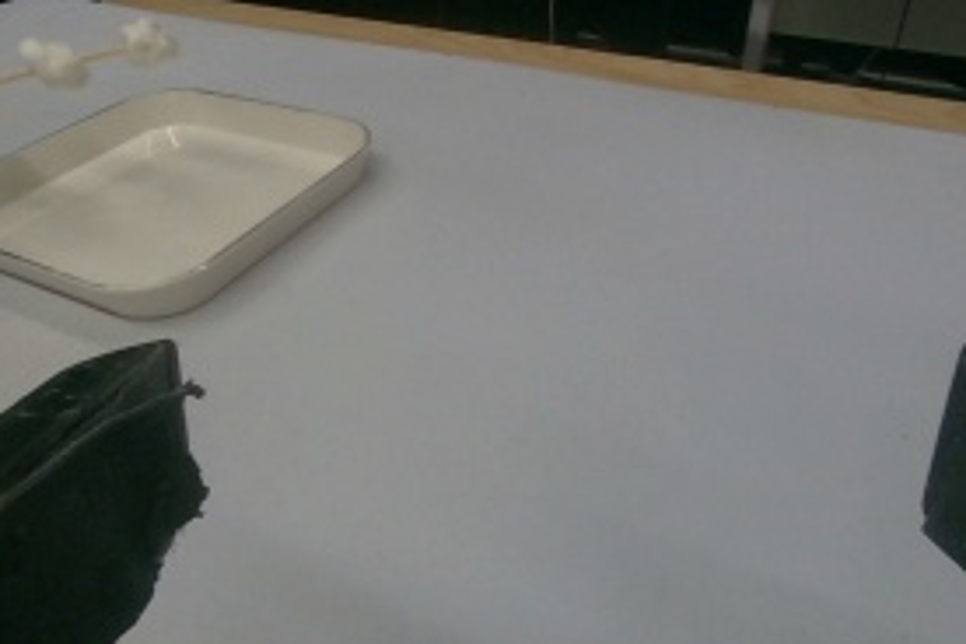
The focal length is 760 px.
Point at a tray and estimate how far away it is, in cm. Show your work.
Location: (131, 211)
Edge pixels: (10, 272), (341, 120)
Size in the image = sqrt((341 - 10)^2 + (272 - 120)^2) = 364 px
Physical size ≈ 15.6 cm
Depth = focal length * physical size / size in the image = 760 * 15.6 / 364 = 32.6 cm
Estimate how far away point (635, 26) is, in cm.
174.4
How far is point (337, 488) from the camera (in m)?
0.210
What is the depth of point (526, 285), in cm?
28.1
